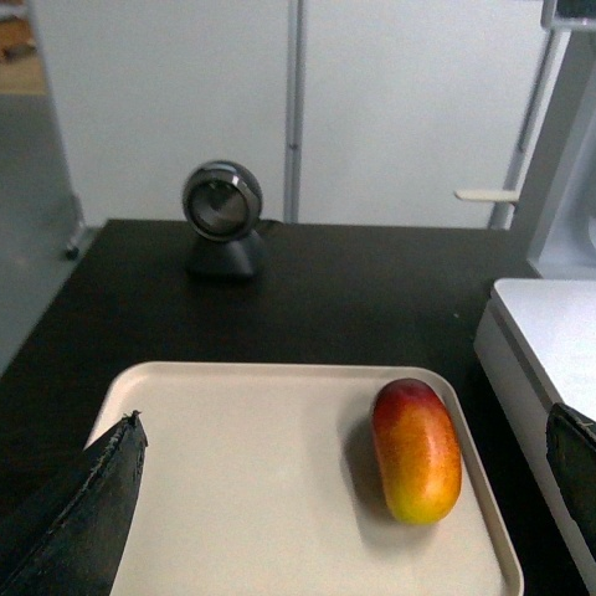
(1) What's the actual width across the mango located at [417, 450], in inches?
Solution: Best guess: 2.2 inches.
